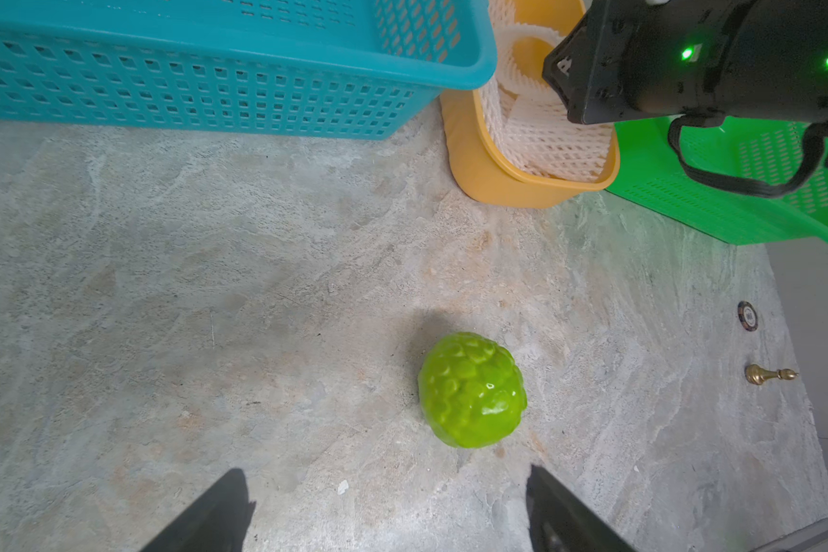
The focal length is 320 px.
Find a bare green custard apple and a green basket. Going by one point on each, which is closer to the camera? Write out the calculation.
Bare green custard apple: at (471, 381), depth ≈ 20.3 cm
Green basket: at (752, 148), depth ≈ 48.4 cm
Comparison: 20.3 < 48.4
Answer: bare green custard apple
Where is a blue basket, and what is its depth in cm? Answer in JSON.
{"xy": [308, 64], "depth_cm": 16.1}
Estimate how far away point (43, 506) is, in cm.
16.9
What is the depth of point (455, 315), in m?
0.280
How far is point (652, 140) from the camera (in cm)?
30.0
